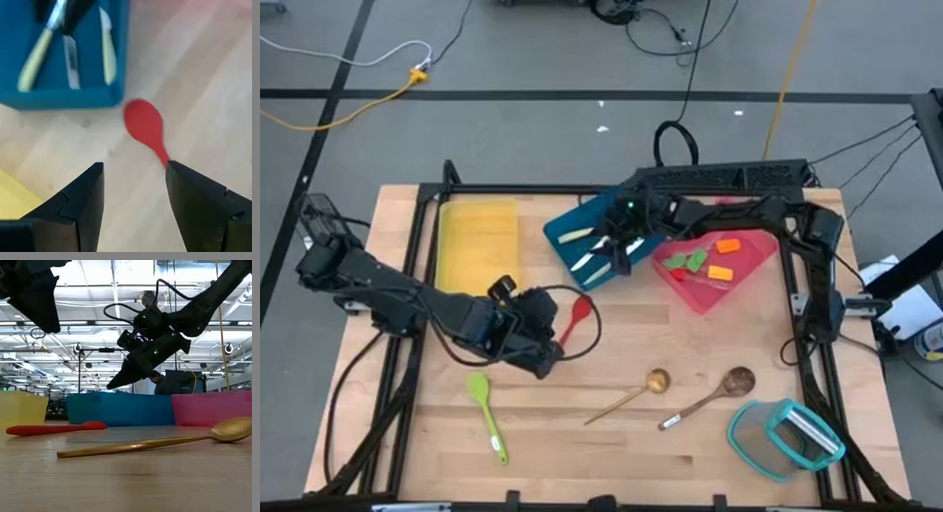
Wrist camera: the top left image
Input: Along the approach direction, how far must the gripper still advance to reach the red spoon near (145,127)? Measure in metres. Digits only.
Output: 0.156
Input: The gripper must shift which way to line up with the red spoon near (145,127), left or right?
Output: right
